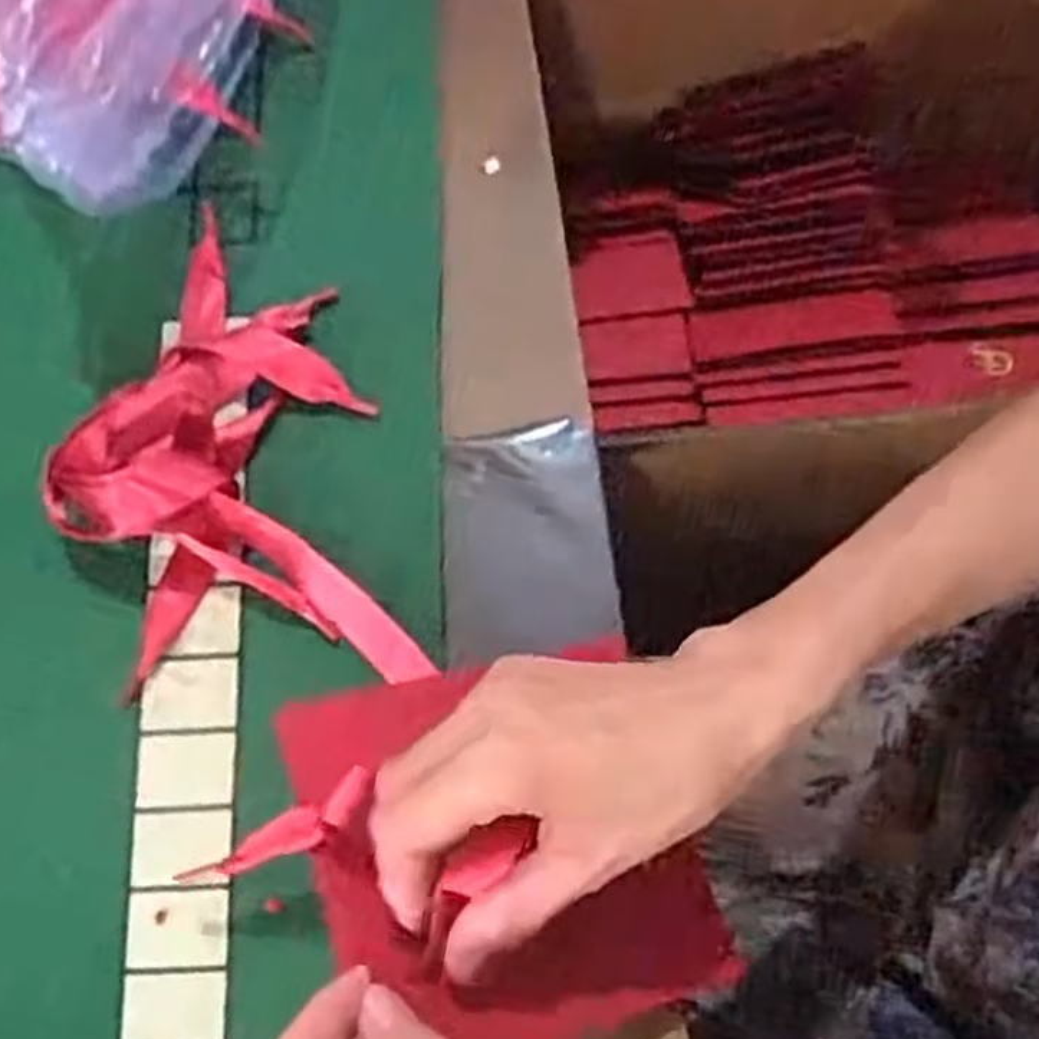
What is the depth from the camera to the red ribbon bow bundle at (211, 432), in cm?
45.8
